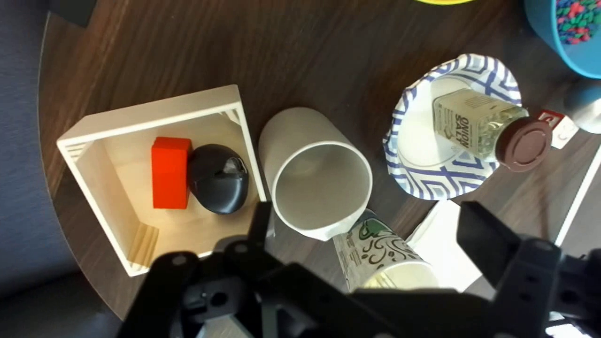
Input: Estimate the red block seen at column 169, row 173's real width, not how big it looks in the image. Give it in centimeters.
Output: 2.9 centimeters.
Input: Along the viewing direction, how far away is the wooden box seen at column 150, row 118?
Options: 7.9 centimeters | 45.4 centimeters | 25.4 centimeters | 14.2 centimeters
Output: 25.4 centimeters
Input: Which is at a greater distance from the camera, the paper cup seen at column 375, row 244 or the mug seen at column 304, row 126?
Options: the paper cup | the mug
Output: the paper cup
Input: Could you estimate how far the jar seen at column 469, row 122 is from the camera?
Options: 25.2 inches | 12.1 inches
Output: 12.1 inches
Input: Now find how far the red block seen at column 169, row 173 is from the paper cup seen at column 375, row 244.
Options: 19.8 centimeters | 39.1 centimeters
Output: 19.8 centimeters
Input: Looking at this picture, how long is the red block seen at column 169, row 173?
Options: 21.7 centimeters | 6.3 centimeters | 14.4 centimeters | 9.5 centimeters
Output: 6.3 centimeters
